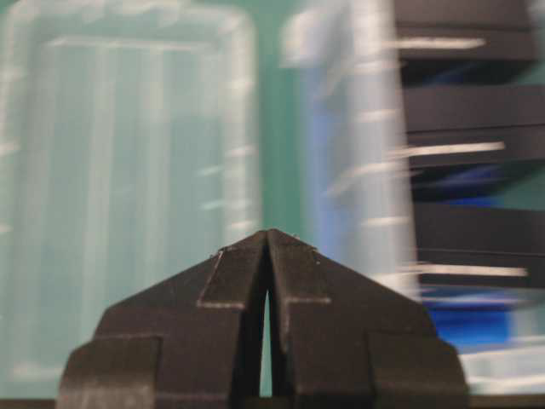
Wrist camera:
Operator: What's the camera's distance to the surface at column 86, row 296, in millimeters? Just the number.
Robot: 404
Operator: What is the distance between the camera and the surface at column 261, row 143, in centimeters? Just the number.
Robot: 46.4
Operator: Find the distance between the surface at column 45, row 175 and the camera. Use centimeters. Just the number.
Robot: 42.4
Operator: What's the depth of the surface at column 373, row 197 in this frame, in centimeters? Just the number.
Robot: 30.2
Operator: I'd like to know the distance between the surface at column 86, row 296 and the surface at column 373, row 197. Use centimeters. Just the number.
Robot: 22.7
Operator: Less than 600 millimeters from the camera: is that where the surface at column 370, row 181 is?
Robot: Yes
